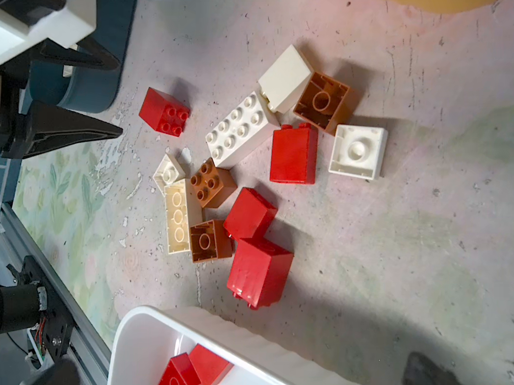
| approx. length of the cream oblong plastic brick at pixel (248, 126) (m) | 0.065 |
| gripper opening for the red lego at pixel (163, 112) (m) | 0.046 |
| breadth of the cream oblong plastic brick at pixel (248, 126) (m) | 0.036 |
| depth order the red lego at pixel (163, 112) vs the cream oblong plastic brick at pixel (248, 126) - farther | red lego |
